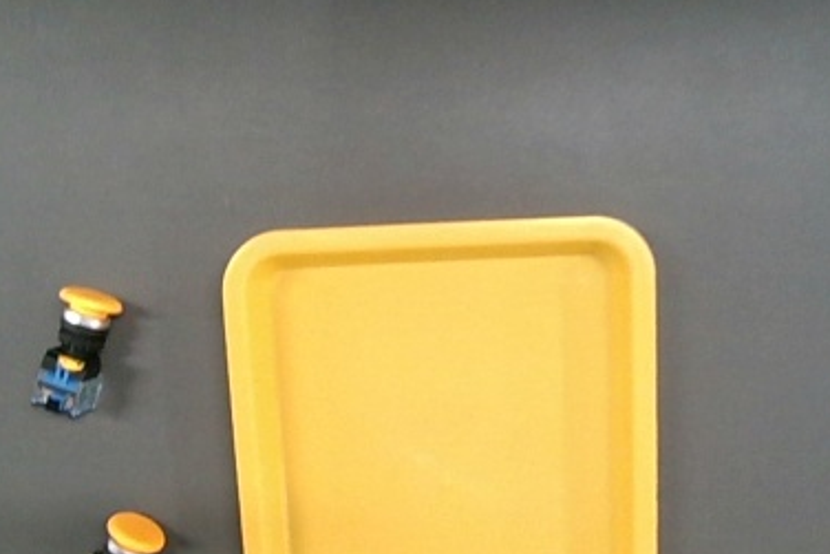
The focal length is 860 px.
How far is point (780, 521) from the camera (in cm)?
56.7
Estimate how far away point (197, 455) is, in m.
0.576
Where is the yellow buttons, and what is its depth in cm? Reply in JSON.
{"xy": [78, 354], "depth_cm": 54.0}
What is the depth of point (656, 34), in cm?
52.3
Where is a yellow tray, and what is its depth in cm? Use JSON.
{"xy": [447, 480], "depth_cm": 56.8}
